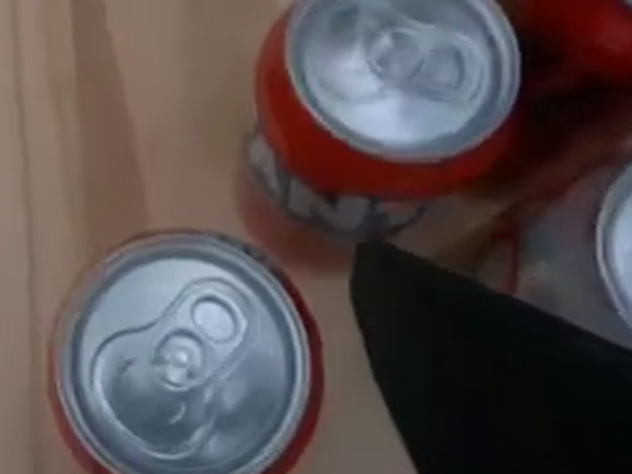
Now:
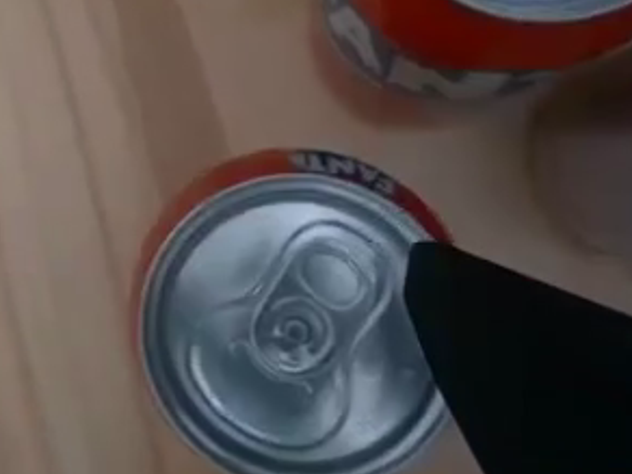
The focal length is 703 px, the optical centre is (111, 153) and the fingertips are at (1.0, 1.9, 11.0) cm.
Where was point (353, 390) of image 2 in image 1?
[219, 410]
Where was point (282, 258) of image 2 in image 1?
[179, 300]
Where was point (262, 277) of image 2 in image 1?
[162, 313]
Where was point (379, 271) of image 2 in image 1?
[252, 320]
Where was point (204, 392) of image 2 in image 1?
[100, 400]
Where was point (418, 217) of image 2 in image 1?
[287, 287]
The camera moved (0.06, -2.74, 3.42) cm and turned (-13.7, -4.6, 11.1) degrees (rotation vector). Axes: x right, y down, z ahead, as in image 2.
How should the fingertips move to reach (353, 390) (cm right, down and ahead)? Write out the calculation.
Match in image 1: (219, 410)
Lens distortion: small
Corrected for the turn = (219, 410) rotated by (13.7, 4.6, -11.1) degrees = (301, 206)
Shift in y = 206 − 390 = -184 px
Pixels from centre = 206 − 153 = 53 px
Depth = (focal length × move down − pixels from centre × move ahead) ÷ shift = (703 × (-2.74) − 53 × 3.42) ÷ (-184) = (-1926.22 − 181.26) ÷ (-184) = -2107.48 ÷ (-184) = 11.5 cm
Right of the camera = (x − centre x) × depth ÷ focal length = (353 − 111) × 11.5 ÷ 703 = 4.0 cm
Down from the camera = (y − centre y) × depth ÷ focal length = (390 − 153) × 11.5 ÷ 703 = 3.9 cm
Offset = (right, down, depth) − fingertips = (4.0, 3.9, 11.5) − (1.0, 1.9, 11.0) = (3.0, 2.0, 0.5) cm
Between the fingers? no
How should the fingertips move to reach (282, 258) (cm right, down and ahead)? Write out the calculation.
Match in image 1: (179, 300)
Lens distortion: small
Corrected for the turn = (179, 300) rotated by (13.7, 4.6, -11.1) degrees = (245, 110)
Shift in y = 110 − 258 = -148 px
Pixels from centre = 110 − 153 = -43 px
Depth = (focal length × move down − pixels from centre × move ahead) ÷ shift = (703 × (-2.74) − (-43) × 3.42) ÷ (-148) = (-1926.22 − (-147.06)) ÷ (-148) = -1779.16 ÷ (-148) = 12.0 cm
Right of the camera = (x − centre x) × depth ÷ focal length = (282 − 111) × 12.0 ÷ 703 = 2.9 cm
Down from the camera = (y − centre y) × depth ÷ focal length = (258 − 153) × 12.0 ÷ 703 = 1.8 cm
Offset = (right, down, depth) − fingertips = (2.9, 1.8, 12.0) − (1.0, 1.9, 11.0) = (1.9, -0.1, 1.0) cm
Between the fingers? maybe
